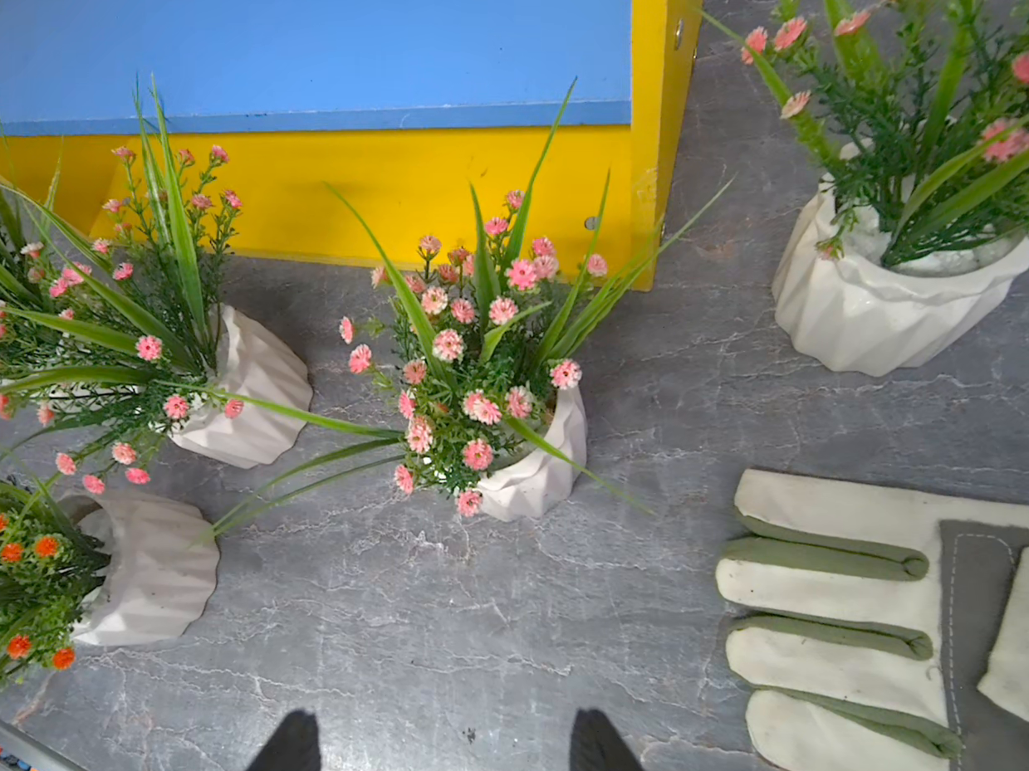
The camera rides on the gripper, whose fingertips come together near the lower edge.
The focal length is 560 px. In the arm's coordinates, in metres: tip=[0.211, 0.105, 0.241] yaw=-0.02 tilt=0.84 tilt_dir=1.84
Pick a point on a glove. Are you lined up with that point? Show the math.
Glove: pixel (979, 656)
Spot straight below the gripper: (568, 671)
Offset right in the image ≈ 0.180 m
Offset up in the image ≈ 0.010 m
Image right, in the arm's axes = (cos(yaw), sin(yaw)) = (cos(-0.02), sin(-0.02)) = (1.000, -0.020)
Image up, in the arm's axes = (-sin(yaw), cos(yaw)) = (0.020, 1.000)
Move = offset right × image right + offset up × image up = 0.180 × (1.000, -0.020) + 0.010 × (0.020, 1.000) = (0.180, 0.006) m
Goal = tip + move = (0.211, 0.105) + (0.180, 0.006) = (0.391, 0.111) m
Length of the move = √(0.180² + 0.006²) = 0.180 m
Lined up (within 0.02 m)? 0.180 ≥ 0.02, so no
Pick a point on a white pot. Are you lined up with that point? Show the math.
White pot: pixel (520, 493)
Spot straight below the gripper: (568, 671)
Offset right in the image ≈ -0.013 m
Offset up in the image ≈ 0.079 m
Image right, in the arm's axes = (cos(yaw), sin(yaw)) = (cos(-0.02), sin(-0.02)) = (1.000, -0.020)
Image up, in the arm's axes = (-sin(yaw), cos(yaw)) = (0.020, 1.000)
Move = offset right × image right + offset up × image up = -0.013 × (1.000, -0.020) + 0.079 × (0.020, 1.000) = (-0.011, 0.079) m
Goal = tip + move = (0.211, 0.105) + (-0.011, 0.079) = (0.200, 0.184) m
Length of the move = √((-0.011)² + 0.079²) = 0.080 m
Lined up (within 0.02 m)? 0.080 ≥ 0.02, so no
